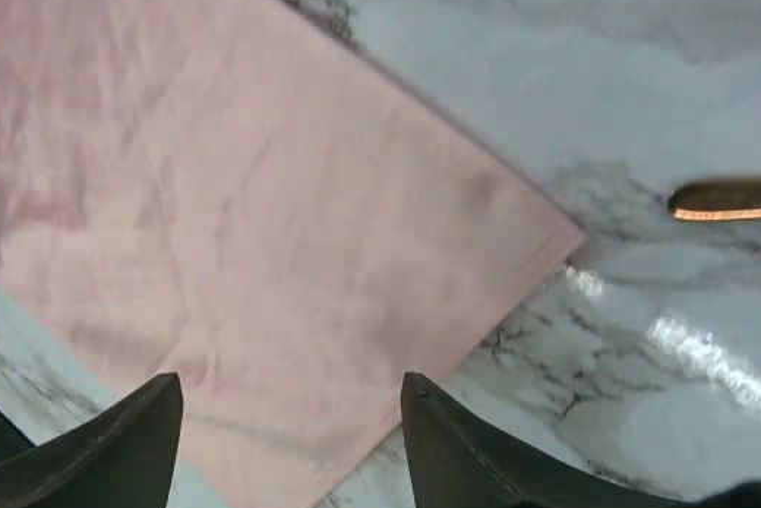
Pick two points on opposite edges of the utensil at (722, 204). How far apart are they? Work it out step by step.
Physical span ≈ 1.1 cm
Opposite edges: (722, 177), (722, 220)
Apparent span = 220 − 177 = 43 px
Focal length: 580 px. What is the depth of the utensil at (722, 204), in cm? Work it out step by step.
Depth = focal length × physical span / apparent span = 580 × 1.1 / 43 = 14.8 cm
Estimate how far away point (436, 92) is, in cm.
17.4
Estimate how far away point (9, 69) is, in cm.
27.1
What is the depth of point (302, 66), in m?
0.193
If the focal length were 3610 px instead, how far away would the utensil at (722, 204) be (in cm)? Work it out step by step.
Depth = focal length × physical span / apparent span = 3610 × 1.1 / 43 = 92.3 cm
